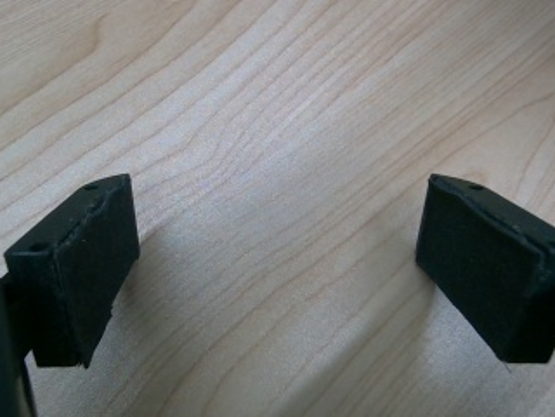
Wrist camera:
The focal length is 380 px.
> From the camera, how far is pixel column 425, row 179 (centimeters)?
11.5 cm or so.
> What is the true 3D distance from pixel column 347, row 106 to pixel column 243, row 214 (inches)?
The distance is about 2.0 in.
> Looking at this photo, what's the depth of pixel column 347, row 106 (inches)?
That's 4.9 in.
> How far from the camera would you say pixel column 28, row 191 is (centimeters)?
That's 10.4 cm.
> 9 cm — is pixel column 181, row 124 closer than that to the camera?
Nope.
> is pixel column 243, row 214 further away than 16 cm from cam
Nope.
